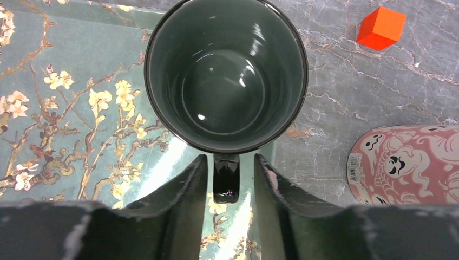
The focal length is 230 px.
the dark mug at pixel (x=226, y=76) lateral displacement relative to the gripper: Left: 0.1 inches
left or right from the gripper to the flowered tray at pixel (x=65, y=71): Left
